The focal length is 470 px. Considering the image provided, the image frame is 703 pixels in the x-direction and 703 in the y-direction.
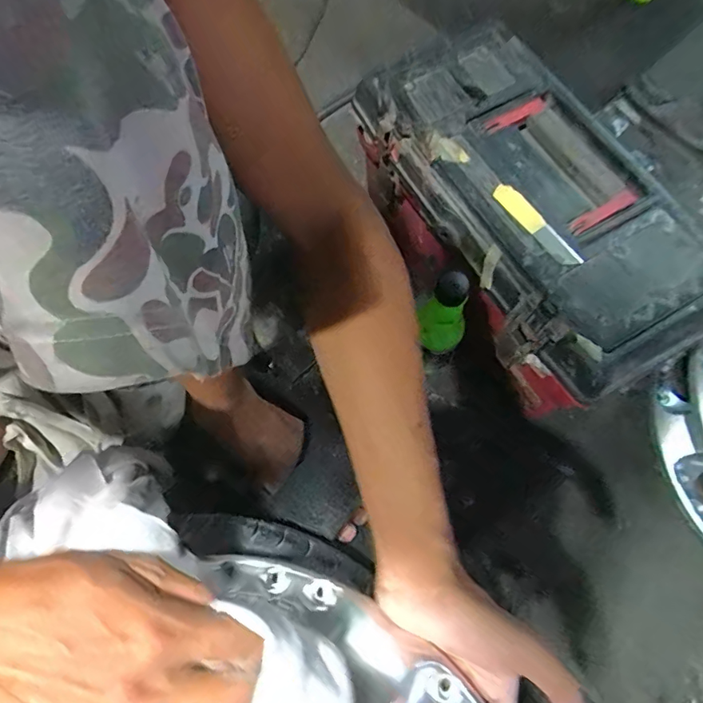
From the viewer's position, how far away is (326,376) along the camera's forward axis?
0.331 m

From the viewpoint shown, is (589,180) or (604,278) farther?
(589,180)

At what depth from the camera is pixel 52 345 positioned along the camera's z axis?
13.4 cm

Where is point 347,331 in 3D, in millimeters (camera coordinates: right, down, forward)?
(-2, -14, 310)

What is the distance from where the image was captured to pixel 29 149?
125 mm

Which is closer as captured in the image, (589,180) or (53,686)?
(53,686)

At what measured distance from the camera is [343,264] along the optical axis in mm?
295

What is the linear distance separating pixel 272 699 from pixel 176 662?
0.154ft

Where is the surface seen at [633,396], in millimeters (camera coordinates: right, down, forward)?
(349, 56, 578)

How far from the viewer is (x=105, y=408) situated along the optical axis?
18.96 inches

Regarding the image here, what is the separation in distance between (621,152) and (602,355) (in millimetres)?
222

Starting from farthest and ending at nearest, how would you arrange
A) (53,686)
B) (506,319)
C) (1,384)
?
(1,384) > (506,319) > (53,686)

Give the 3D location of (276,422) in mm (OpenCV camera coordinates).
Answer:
(-82, 78, 513)

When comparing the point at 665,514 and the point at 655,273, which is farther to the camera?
the point at 665,514

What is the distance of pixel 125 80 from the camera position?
0.473 ft

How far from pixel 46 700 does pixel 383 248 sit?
0.279m

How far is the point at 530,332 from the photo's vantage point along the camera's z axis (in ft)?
1.447

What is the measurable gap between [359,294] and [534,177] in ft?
0.914

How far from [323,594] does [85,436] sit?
1.125 ft

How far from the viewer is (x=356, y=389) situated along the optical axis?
0.304 m

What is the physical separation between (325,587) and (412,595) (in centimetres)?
6.5

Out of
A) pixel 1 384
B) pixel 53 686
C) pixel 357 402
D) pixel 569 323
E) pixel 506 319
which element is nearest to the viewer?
pixel 53 686

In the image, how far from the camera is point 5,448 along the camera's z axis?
524 millimetres
